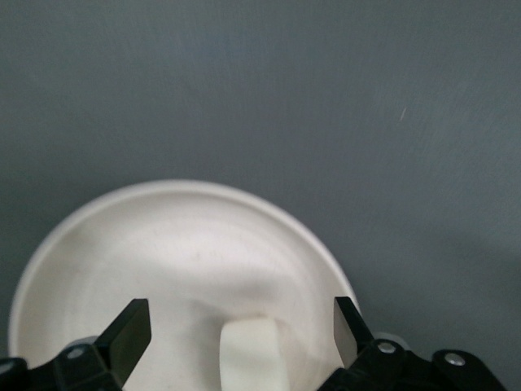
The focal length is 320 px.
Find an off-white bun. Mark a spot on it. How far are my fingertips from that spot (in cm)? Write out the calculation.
Where the fingertips would meet: at (243, 318), depth ≈ 16.4 cm
Off-white bun: at (252, 354), depth ≈ 17.6 cm
Forward = object depth - fingertip depth = 17.6 - 16.4 = 1.2 cm
Right of the fingertips ≈ 0.5 cm
Down from the fingertips ≈ 2.5 cm
Distance = √(forward² + right² + down²) = √(1.2² + 0.5² + 2.5²) = 2.8 cm
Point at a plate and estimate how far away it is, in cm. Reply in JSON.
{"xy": [162, 244], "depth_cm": 19.0}
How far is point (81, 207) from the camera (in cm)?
19.7
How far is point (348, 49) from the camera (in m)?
0.176
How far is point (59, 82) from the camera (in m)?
0.186
